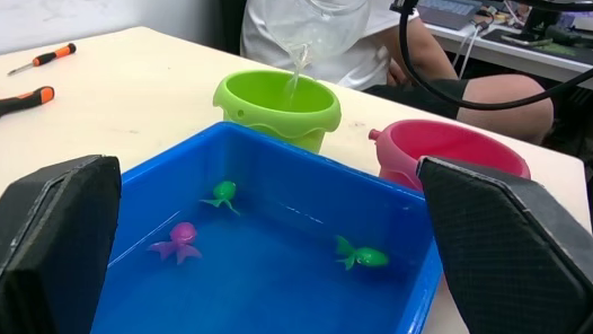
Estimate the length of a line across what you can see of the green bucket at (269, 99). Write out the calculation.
Real span ≈ 11.0 cm
Edge pixels: (221, 82), (339, 125)
Span in pixels = √((339 - 221)² + (125 - 82)²) = 126 px
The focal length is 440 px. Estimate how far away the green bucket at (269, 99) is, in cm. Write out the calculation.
Distance = focal length · real span / span in pixels = 440 · 11.0 / 126 = 38.4 cm
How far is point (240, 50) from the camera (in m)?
0.974
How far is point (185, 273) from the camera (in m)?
0.295
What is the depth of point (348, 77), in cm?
84.6
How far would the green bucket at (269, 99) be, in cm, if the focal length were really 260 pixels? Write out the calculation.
Distance = focal length · real span / span in pixels = 260 · 11.0 / 126 = 22.7 cm
